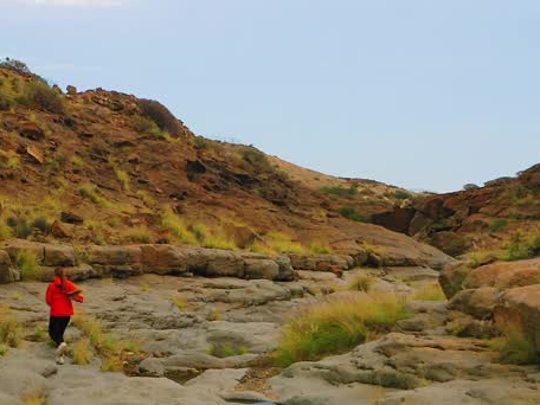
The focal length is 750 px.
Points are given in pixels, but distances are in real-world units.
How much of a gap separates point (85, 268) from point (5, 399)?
964 centimetres

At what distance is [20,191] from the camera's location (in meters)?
21.8

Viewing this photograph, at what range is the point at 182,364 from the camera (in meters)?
10.9

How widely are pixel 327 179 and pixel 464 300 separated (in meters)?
56.3

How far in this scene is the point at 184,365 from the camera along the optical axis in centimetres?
1082

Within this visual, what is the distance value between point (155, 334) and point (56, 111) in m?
19.1

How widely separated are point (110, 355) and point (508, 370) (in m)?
5.66

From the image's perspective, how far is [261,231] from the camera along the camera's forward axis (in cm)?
2852

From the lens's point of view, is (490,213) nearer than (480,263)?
No

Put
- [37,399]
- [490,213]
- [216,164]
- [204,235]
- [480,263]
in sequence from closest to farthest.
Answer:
[37,399] < [480,263] < [204,235] < [216,164] < [490,213]

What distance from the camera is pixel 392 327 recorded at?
37.5 feet

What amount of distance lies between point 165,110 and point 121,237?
16.0 m

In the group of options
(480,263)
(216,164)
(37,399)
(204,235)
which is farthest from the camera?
(216,164)

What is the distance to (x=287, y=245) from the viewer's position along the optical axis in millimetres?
27359

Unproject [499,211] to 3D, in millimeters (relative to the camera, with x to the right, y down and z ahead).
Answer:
(11074, 549, 39620)

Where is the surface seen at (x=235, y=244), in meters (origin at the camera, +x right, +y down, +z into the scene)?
(-1.29, 1.47, 25.90)

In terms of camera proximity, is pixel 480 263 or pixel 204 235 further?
pixel 204 235

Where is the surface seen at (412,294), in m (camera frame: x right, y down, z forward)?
(2.74, 1.85, 15.41)

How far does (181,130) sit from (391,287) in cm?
1758

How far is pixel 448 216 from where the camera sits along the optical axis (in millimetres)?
42613

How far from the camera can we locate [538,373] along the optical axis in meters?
8.27

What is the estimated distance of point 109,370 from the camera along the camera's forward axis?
33.0 ft

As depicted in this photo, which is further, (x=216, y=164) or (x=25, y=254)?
(x=216, y=164)
